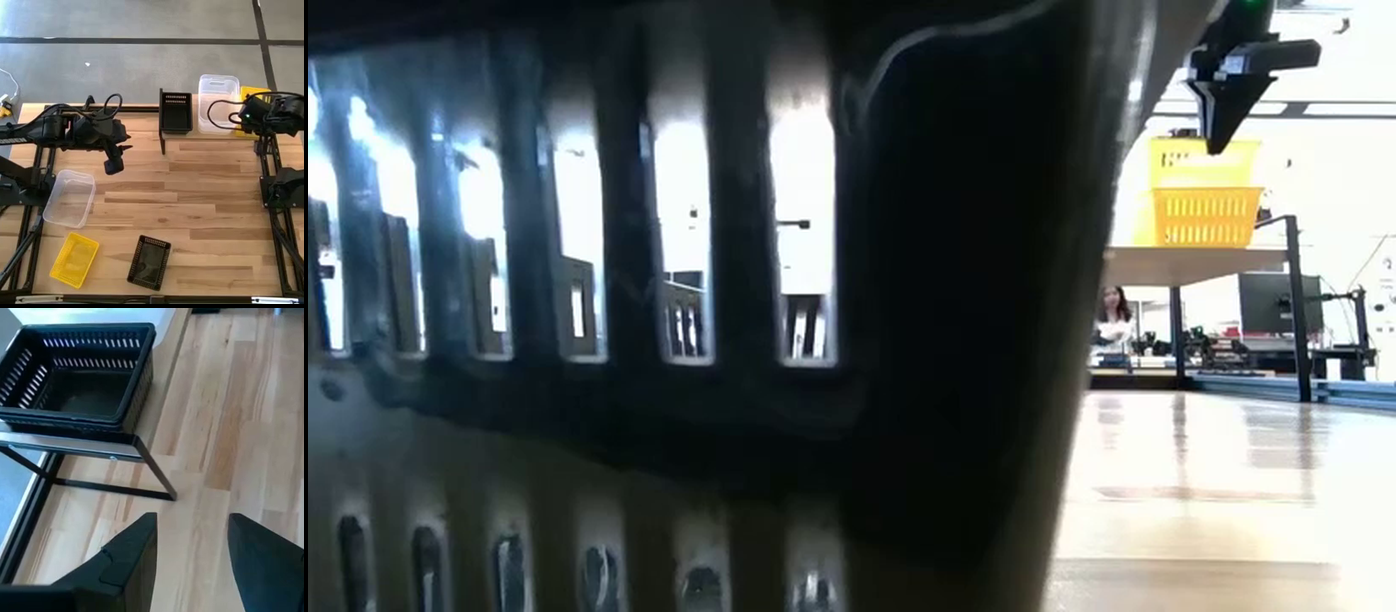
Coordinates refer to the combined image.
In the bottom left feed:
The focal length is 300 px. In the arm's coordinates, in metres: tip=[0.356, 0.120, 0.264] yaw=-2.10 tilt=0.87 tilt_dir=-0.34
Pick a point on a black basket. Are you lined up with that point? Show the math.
Black basket: at (67, 371)
Where the gripper would land if it went straight down: (232, 603)
Gap right in the image ≈ -0.160 m
Gap up in the image ≈ 0.238 m
Image right, in the arm's axes = (cos(yaw), sin(yaw)) = (cos(-2.10), sin(-2.10)) = (-0.505, -0.863)
Image up, in the arm's axes = (-sin(yaw), cos(yaw)) = (0.863, -0.505)
Move = gap right * image right + gap up * image up = -0.160 * (-0.505, -0.863) + 0.238 * (0.863, -0.505) = (0.286, 0.018) m
Target = tip + move = (0.356, 0.120) + (0.286, 0.018) = (0.642, 0.138) m
Distance to move = sqrt(0.286^2 + 0.018^2) = 0.287 m
Lined up (within 0.02 m)? 0.287 >= 0.02, so no
